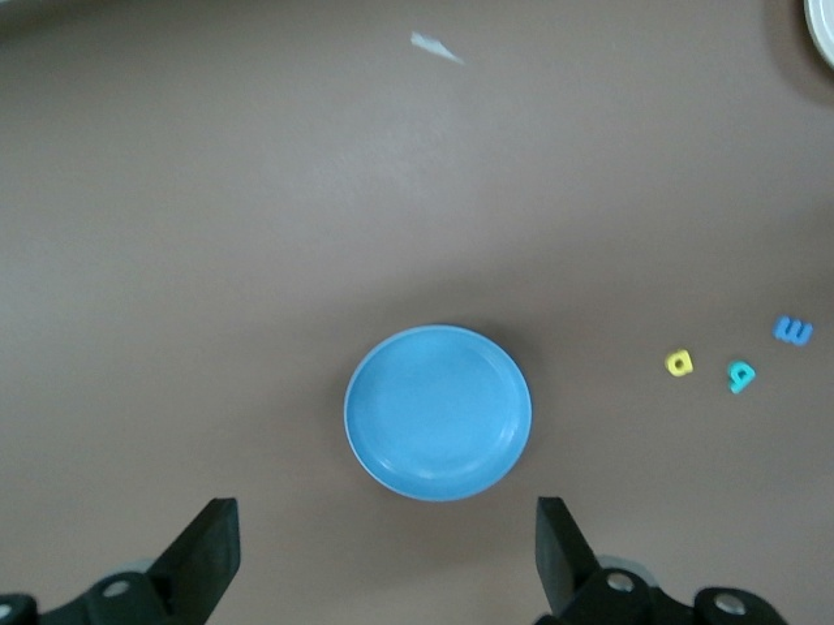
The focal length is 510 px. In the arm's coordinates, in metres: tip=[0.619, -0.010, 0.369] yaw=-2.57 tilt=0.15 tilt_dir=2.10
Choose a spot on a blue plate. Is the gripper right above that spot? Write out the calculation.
Blue plate: pixel (438, 409)
Spot straight below the gripper: (412, 292)
Error right in the picture ≈ 0.025 m
Error up in the picture ≈ -0.128 m
Picture right, in the arm's axes = (cos(yaw), sin(yaw)) = (cos(-2.57), sin(-2.57)) = (-0.841, -0.541)
Picture up, in the arm's axes = (-sin(yaw), cos(yaw)) = (0.541, -0.841)
Move = error right · picture right + error up · picture up = 0.025 · (-0.841, -0.541) + (-0.128) · (0.541, -0.841) = (-0.090, 0.094) m
Target = tip + move = (0.619, -0.010) + (-0.090, 0.094) = (0.529, 0.084) m
Length of the move = √((-0.090)² + 0.094²) = 0.130 m
Lined up (within 0.02 m)? 0.130 ≥ 0.02, so no
